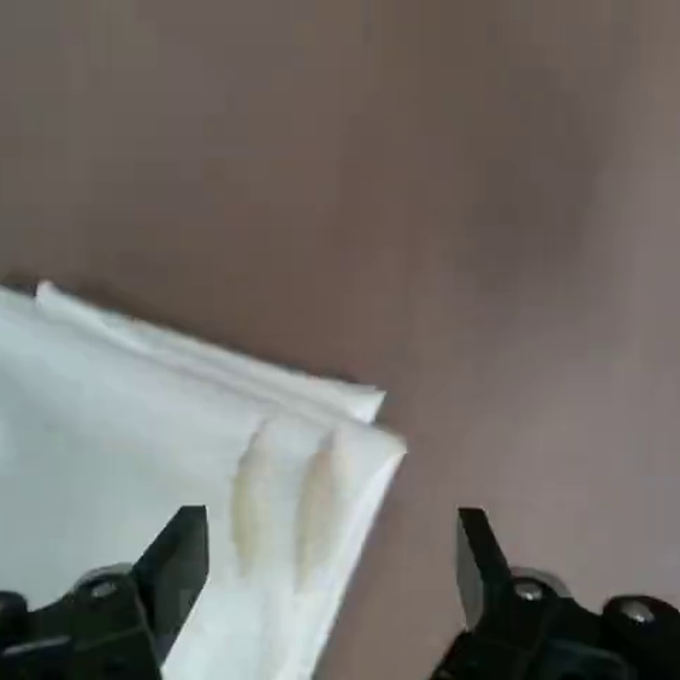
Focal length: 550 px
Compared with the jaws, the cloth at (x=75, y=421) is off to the left.
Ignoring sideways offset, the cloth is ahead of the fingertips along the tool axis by 3.7 in.
